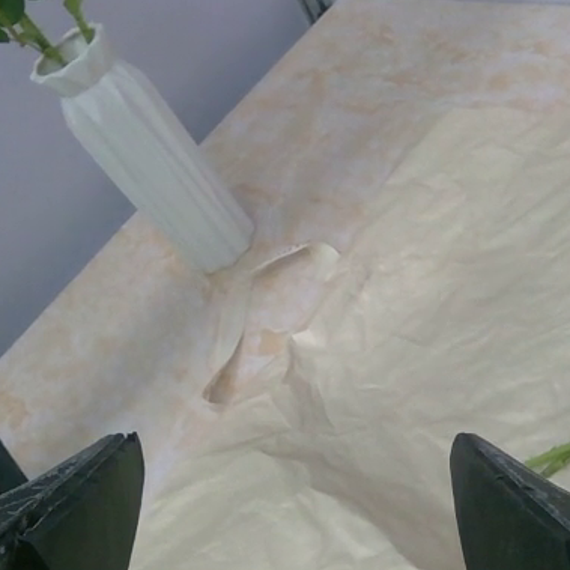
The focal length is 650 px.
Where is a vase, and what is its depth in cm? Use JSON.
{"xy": [124, 125], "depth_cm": 53.1}
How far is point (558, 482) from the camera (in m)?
0.406
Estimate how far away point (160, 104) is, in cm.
55.8
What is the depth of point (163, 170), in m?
0.569
